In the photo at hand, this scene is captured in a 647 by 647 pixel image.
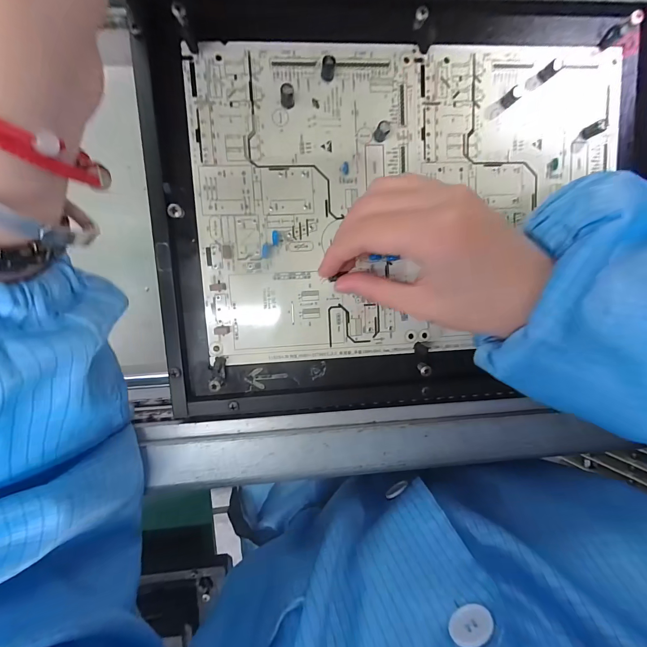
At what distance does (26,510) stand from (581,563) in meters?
0.270

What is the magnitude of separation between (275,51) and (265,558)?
0.347 meters

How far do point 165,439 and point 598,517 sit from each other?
272mm

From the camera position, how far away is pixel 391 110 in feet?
0.677

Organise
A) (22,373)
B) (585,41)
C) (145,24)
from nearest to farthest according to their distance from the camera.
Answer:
(22,373) < (145,24) < (585,41)

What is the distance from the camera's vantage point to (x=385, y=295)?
17.9 centimetres

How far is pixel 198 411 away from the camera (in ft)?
0.681

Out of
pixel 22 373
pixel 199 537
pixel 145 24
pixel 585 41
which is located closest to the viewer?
pixel 22 373

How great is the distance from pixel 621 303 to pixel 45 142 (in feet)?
0.737

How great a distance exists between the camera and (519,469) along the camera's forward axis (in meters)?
0.241

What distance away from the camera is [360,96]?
0.669 ft

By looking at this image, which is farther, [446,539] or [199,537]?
[199,537]

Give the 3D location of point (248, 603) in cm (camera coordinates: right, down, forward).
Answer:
(-4.7, 17.7, 20.2)

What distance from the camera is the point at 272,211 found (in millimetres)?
207

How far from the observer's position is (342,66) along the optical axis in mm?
201

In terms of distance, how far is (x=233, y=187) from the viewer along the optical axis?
0.664 feet

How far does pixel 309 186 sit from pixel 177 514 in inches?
15.17

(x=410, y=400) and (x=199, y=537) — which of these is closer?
(x=410, y=400)

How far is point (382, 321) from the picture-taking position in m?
0.221

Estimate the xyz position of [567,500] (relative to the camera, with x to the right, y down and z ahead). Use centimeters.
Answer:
(15.9, 11.5, 20.9)

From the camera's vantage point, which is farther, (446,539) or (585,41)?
(585,41)

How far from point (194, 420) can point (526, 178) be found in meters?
0.279

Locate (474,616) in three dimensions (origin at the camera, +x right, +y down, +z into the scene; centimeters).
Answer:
(6.8, 13.2, 14.4)
